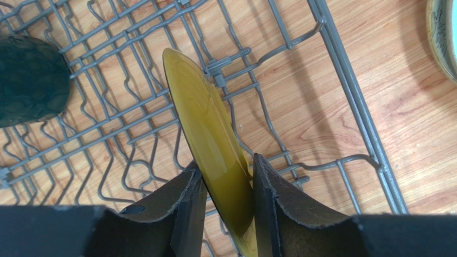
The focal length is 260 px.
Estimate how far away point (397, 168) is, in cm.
23.8
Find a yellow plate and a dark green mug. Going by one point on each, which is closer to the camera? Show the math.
Yellow plate: at (218, 154), depth ≈ 11.6 cm
Dark green mug: at (19, 69), depth ≈ 22.3 cm
Depths: 11.6 < 22.3
Closer to the camera: yellow plate
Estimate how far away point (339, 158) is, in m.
0.246
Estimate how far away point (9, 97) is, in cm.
21.7
